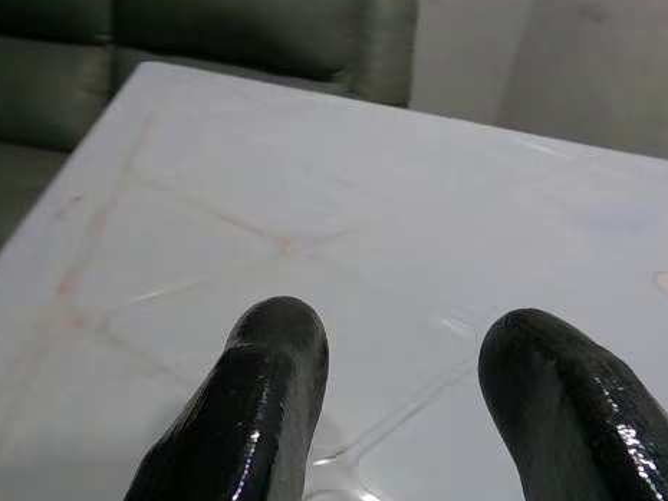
**Question:** Tell which is farther away: the surface at [275, 348] or the surface at [425, 424]. Format: JSON
**Answer:** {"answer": "surface at [425, 424]"}

**Question:** Next, the distance between the surface at [329, 287] and the surface at [469, 296]. Report lengths in mm. No need to be exact. Format: JSON
**Answer:** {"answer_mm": 76}

**Question:** For this image, determine the depth of the surface at [359, 188]. Report lengths in mm. No need to be exact. Format: JSON
**Answer:** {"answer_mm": 418}

**Question:** Please identify which of the surface at [391, 464] and the surface at [329, 287] is nearest the camera. Format: JSON
**Answer:** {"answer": "surface at [391, 464]"}

**Question:** Tell me the distance from the viewpoint to the surface at [469, 296]. Report lengths in mm. No need to be exact. Format: JSON
**Answer:** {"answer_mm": 302}

**Question:** depth from camera for the surface at [15, 296]
Report lengths in mm. No need to be exact. Format: JSON
**Answer:** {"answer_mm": 227}

